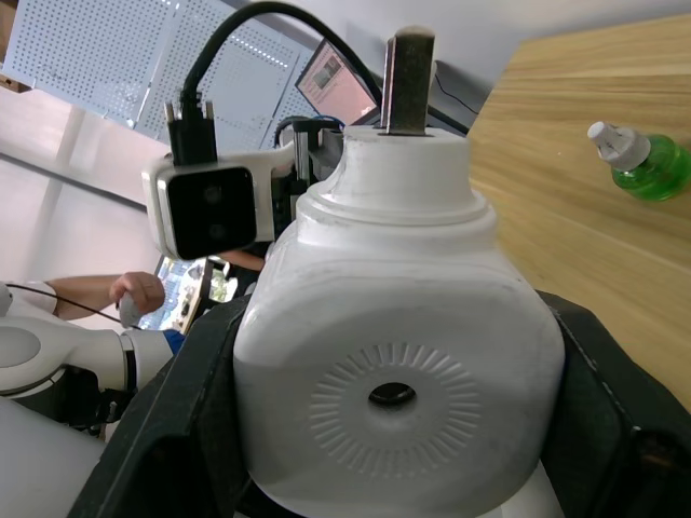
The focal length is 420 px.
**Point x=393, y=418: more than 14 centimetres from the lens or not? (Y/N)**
N

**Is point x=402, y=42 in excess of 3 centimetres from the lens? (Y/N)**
Y

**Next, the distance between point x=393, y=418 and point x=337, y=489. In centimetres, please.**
around 1.8 centimetres

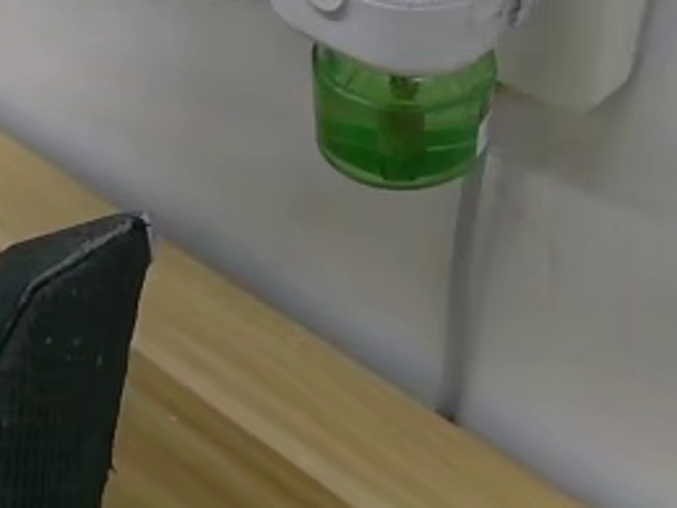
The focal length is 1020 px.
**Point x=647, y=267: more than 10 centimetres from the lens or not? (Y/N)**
Y

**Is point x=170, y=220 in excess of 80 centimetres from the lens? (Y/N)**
N

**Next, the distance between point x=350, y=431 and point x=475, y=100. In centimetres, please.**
around 19.9 centimetres

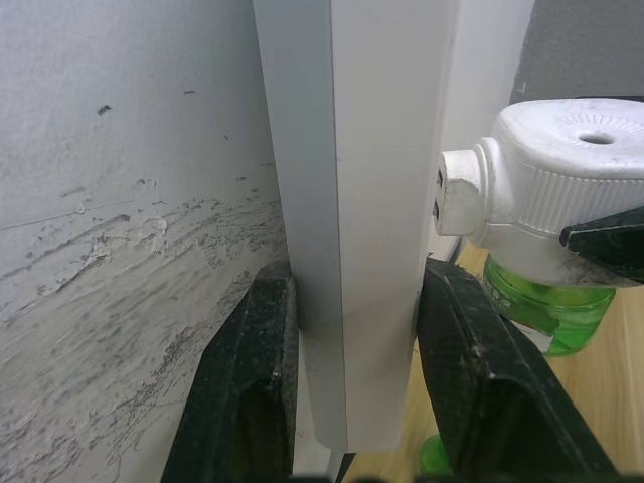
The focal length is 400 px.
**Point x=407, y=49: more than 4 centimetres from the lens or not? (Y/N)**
Y

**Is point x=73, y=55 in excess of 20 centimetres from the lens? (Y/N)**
N

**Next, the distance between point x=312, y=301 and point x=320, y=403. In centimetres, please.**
around 4.0 centimetres

